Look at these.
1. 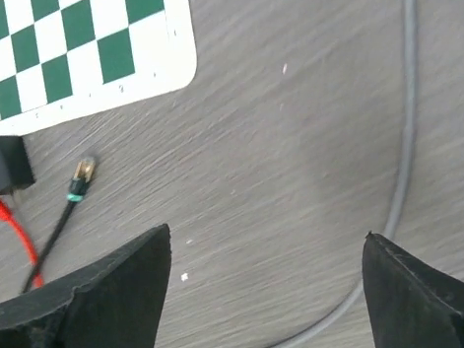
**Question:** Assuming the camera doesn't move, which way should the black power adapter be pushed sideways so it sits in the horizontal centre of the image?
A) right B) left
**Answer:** A)

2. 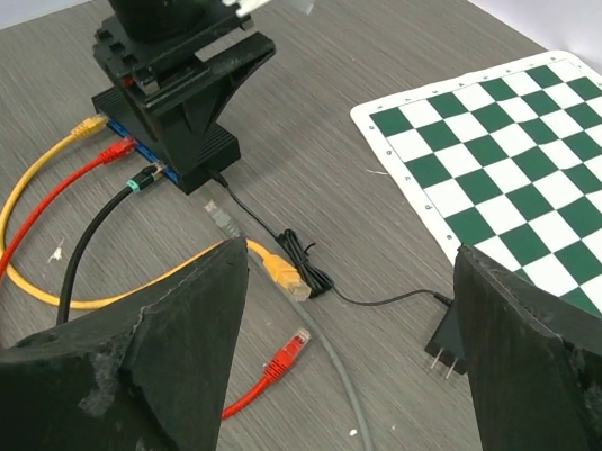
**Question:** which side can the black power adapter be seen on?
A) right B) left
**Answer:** A)

